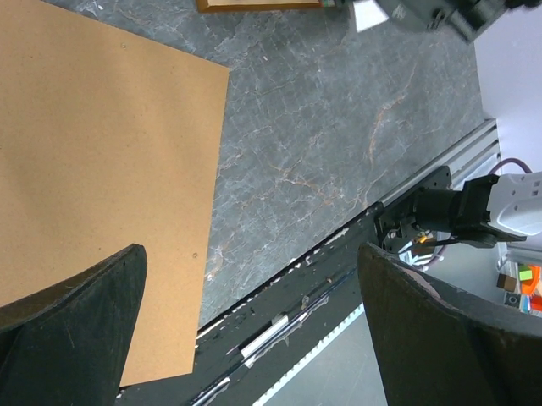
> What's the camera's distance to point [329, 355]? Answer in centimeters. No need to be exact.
48cm
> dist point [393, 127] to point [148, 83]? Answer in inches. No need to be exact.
14in
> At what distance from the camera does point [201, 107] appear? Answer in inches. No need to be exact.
13in
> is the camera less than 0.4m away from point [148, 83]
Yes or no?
Yes
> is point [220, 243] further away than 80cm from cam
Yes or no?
No
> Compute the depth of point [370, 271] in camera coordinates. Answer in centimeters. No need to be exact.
13cm
